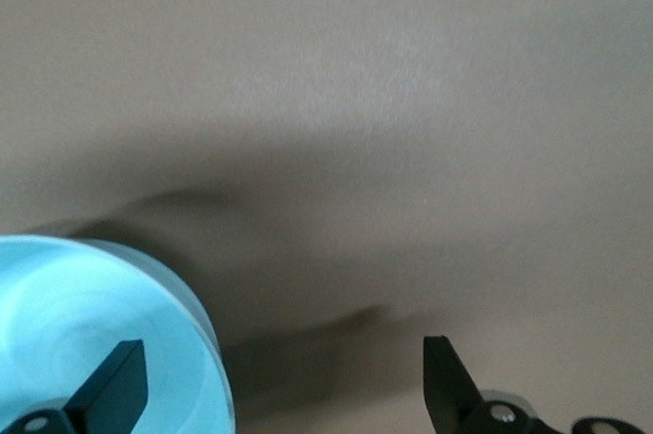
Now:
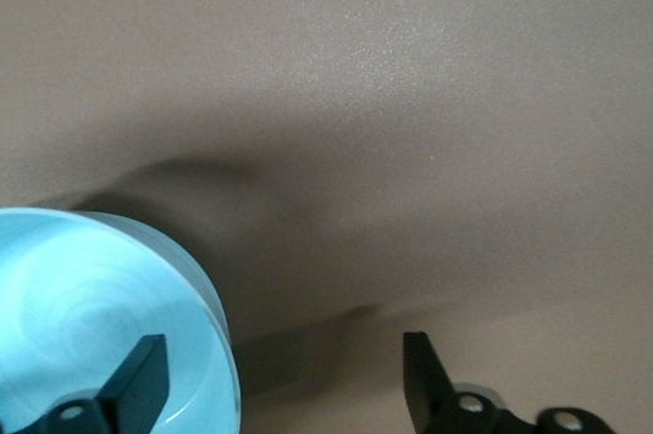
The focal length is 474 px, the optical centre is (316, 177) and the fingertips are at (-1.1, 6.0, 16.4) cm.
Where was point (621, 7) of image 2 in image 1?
[609, 67]
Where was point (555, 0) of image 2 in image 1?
[544, 61]
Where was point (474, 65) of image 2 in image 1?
[468, 116]
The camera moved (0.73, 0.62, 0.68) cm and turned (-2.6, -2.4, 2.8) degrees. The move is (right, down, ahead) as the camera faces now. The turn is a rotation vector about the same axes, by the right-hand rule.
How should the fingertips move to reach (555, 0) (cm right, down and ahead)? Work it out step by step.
Same point in image 1: (544, 61)
Lens distortion: small
Corrected for the turn = (544, 61) rotated by (2.6, 2.4, -2.8) degrees = (565, 23)
Parallax in y = 23 - 0 = 23 px
Pixels from centre = 23 - 177 = -154 px
Depth = (focal length * move down - pixels from centre * move ahead) / parallax = (474 * 0.62 - (-154) * 0.68) / 23 = (293.88 - (-104.72)) / 23 = 398.6 / 23 = 17.3 cm
Right of the camera = (x - centre x) * depth / focal length = (555 - 316) * 17.3 / 474 = 8.7 cm
Down from the camera = (y - centre y) * depth / focal length = (0 - 177) * 17.3 / 474 = -6.5 cm
From the fingertips = (right, down, depth) - fingertips = (8.7, -6.5, 17.3) - (-1.1, 6.0, 16.4) = (9.8, -12.5, 0.9) cm
Between the fingers? no
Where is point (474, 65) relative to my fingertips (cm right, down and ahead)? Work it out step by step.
Same point in image 1: (468, 116)
Lens distortion: small
Corrected for the turn = (468, 116) rotated by (2.6, 2.4, -2.8) degrees = (488, 85)
Parallax in y = 85 - 65 = 20 px
Pixels from centre = 85 - 177 = -92 px
Depth = (focal length * move down - pixels from centre * move ahead) / parallax = (474 * 0.62 - (-92) * 0.68) / 20 = (293.88 - (-62.56)) / 20 = 356.44 / 20 = 17.8 cm
Right of the camera = (x - centre x) * depth / focal length = (474 - 316) * 17.8 / 474 = 5.9 cm
Down from the camera = (y - centre y) * depth / focal length = (65 - 177) * 17.8 / 474 = -4.2 cm
From the fingertips = (right, down, depth) - fingertips = (5.9, -4.2, 17.8) - (-1.1, 6.0, 16.4) = (7.0, -10.2, 1.4) cm
Between the fingers? no
